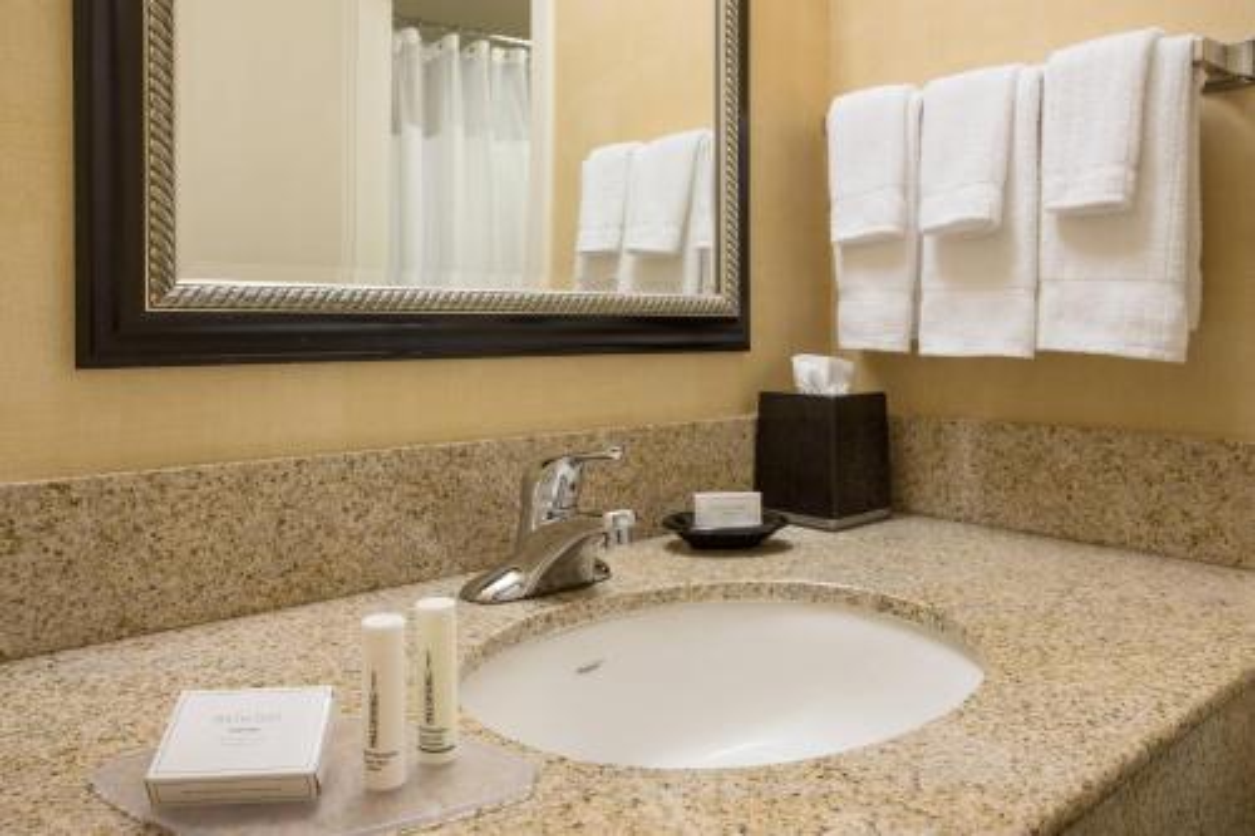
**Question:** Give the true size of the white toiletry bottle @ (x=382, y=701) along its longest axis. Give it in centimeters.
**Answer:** 11.1 cm, roughly.

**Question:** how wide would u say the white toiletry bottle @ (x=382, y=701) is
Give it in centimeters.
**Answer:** Somewhere near 2.7 cm.

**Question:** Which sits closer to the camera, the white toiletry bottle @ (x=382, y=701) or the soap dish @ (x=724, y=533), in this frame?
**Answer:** The white toiletry bottle is closer.

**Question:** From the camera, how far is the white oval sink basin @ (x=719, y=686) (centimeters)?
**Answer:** 137.2 cm, roughly.

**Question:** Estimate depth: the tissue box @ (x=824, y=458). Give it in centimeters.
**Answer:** Its depth is about 156.2 cm.

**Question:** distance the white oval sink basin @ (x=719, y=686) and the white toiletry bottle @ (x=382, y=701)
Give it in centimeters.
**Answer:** About 47.4 cm apart.

